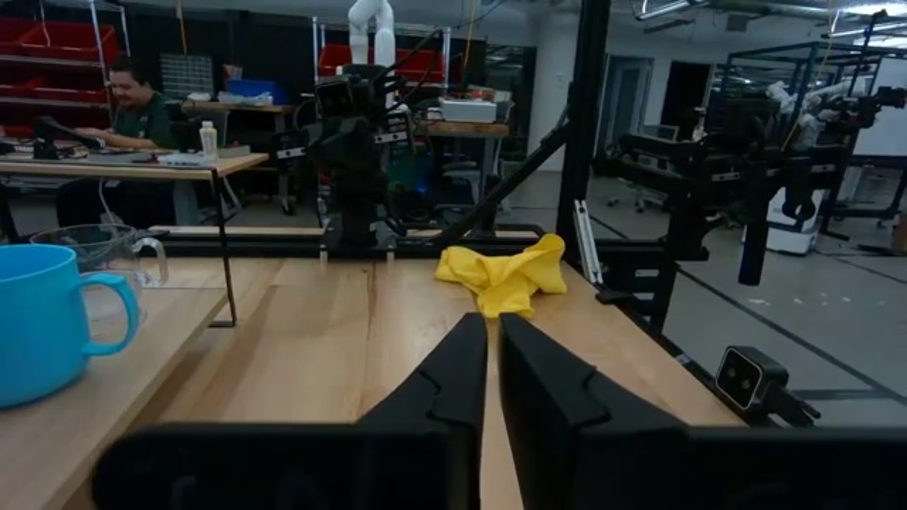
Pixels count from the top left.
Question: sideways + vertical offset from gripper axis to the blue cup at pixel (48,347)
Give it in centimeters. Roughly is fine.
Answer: Aligning the claw with the blue cup at pixel (48,347) in the gripper frame takes 29 centimeters to the left and 11 centimeters down.

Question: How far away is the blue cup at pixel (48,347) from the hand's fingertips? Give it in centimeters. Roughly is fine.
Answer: The fingertips are 36 centimeters from the blue cup at pixel (48,347).

